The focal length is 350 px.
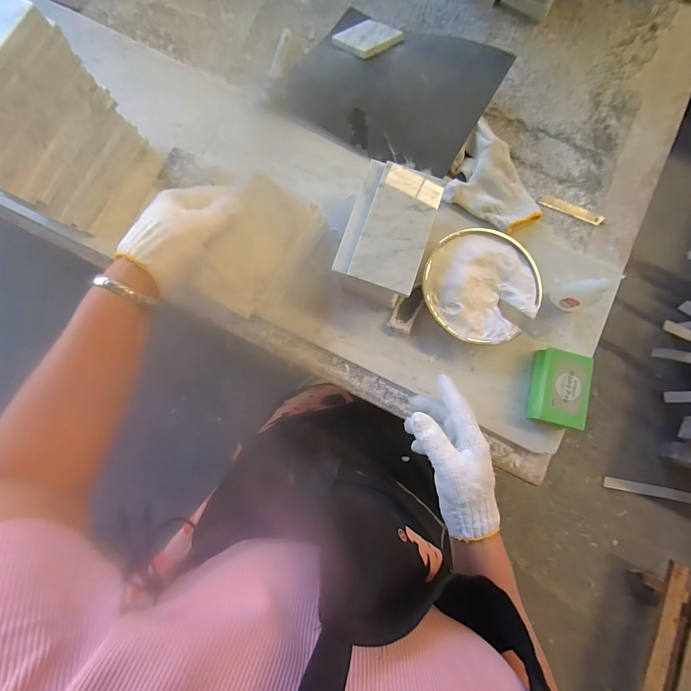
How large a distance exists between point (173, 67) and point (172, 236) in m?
0.377

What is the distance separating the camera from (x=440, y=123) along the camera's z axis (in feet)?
1.577

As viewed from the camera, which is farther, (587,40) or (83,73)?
(587,40)

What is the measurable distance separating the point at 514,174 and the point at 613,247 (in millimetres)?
182

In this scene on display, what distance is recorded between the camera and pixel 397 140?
0.488 m

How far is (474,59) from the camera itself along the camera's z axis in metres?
0.481

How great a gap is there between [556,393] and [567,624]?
4.198ft

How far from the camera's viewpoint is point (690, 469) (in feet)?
4.129

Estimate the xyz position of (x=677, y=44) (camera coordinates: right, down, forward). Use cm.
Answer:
(52.5, -47.5, 55.1)

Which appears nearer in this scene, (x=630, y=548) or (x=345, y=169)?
(x=345, y=169)

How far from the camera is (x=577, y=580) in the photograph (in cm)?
125.2

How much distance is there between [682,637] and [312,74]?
6.430 feet

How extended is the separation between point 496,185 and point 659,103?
33.8 cm

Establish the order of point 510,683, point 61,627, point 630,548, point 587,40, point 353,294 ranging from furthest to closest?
point 630,548 > point 587,40 > point 353,294 > point 510,683 > point 61,627

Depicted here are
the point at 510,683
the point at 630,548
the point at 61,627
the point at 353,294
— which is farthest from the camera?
the point at 630,548

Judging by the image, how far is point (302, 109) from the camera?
49.3 cm

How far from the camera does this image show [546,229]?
0.503 metres

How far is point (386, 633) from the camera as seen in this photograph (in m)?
0.205

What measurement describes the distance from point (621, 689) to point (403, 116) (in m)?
1.813

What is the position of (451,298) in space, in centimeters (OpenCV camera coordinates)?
(13.0, -5.8, 43.0)

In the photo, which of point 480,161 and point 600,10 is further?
point 600,10

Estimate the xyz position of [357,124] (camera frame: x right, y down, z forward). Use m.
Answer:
(0.017, -0.310, 0.489)

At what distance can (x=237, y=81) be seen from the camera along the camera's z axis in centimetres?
52.0
